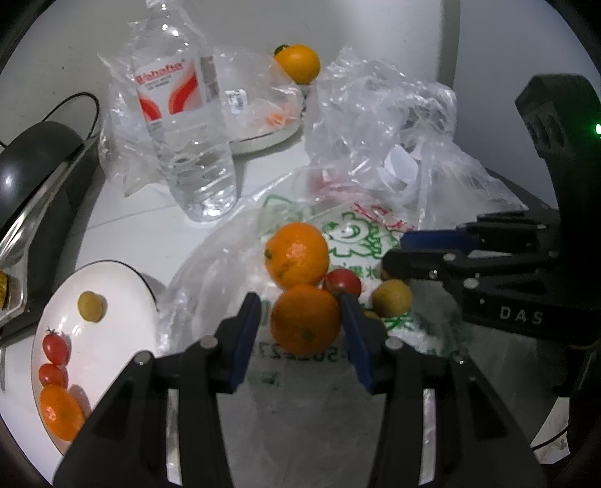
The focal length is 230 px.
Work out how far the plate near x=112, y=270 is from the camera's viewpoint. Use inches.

5.5 in, roughly.

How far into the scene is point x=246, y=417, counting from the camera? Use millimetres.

It's about 103 mm away.

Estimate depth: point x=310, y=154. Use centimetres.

The camera is 19.0 cm from point x=310, y=154.

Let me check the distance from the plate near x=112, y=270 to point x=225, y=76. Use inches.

About 9.9 in.

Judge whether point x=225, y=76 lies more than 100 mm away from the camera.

yes

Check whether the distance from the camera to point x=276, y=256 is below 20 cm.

yes

